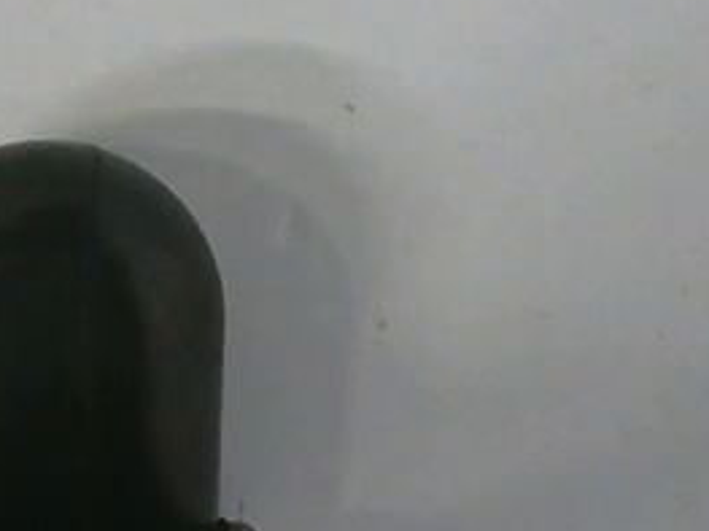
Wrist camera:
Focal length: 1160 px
Looking through the camera, the spot at (x=222, y=187) is about 5.6 inches away.
Looking through the camera, the spot at (x=416, y=489) is about 6.0 inches away.
Looking through the camera, the spot at (x=621, y=384) is about 6.1 inches away.
Looking through the camera, the spot at (x=198, y=122) is about 5.5 inches away.
Looking through the camera, the spot at (x=494, y=146) is about 5.8 inches away.
